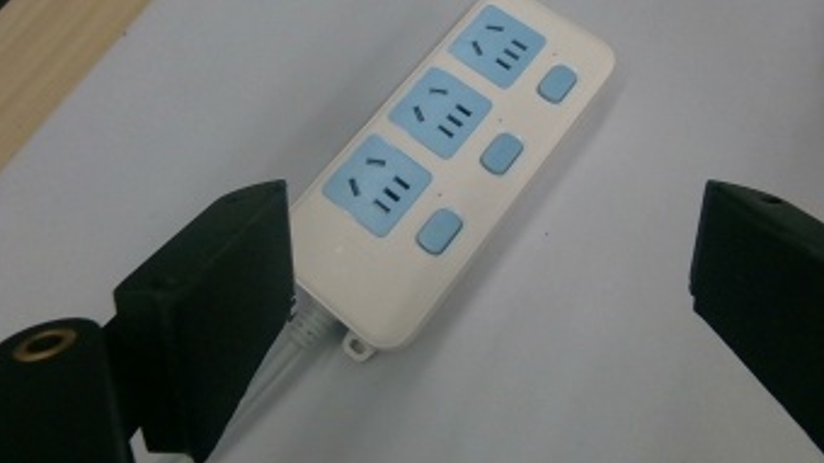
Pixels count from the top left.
> teleop here, will the power strip fit between the pads at 4.1 cm open? Reply YES or NO.
NO.
> What is the longest measurement of the power strip?
16.3 cm.
